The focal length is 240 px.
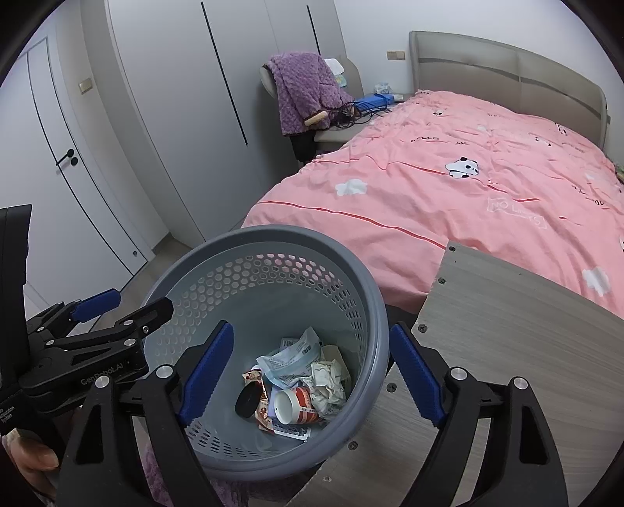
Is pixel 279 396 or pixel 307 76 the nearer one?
pixel 279 396

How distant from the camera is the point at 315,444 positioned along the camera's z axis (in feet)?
0.390

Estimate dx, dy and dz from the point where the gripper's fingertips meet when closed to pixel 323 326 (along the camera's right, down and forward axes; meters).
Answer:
(0.016, 0.061, 0.219)

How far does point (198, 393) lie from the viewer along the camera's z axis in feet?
0.227

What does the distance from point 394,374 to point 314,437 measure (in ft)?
0.262

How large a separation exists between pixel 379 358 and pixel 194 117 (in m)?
1.258

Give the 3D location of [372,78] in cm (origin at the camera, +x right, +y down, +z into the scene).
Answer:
(58.5, -178.9, 179.1)

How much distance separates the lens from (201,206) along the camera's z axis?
115.5 centimetres

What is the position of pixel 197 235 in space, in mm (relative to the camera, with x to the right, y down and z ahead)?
(-655, -146, 1247)

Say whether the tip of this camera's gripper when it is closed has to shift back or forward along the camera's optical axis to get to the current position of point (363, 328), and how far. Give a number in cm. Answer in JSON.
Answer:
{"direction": "forward", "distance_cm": 8.1}

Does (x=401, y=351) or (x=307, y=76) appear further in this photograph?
(x=307, y=76)

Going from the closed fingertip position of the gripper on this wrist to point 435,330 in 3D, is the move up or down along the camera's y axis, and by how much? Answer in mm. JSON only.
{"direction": "down", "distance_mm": 23}

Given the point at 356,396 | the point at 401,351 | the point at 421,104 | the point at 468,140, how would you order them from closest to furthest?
the point at 401,351 → the point at 356,396 → the point at 468,140 → the point at 421,104

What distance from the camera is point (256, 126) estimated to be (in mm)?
1251

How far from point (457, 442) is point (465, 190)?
20.11 inches

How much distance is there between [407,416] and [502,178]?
23.01 inches

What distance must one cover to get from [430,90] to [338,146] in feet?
4.087

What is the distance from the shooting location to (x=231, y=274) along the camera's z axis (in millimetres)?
312

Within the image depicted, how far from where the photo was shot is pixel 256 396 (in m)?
0.346

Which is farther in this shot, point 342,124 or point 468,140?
point 342,124

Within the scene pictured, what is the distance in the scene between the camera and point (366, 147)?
2.159ft

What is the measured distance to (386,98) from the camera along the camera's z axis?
133.3cm

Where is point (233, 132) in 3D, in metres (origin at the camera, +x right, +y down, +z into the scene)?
(-0.439, -0.718, 1.141)

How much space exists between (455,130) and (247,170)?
1125 mm

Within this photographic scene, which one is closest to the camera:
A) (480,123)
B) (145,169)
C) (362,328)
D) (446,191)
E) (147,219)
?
(362,328)

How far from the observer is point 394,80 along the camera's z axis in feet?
5.498

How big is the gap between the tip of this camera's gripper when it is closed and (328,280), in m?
0.147
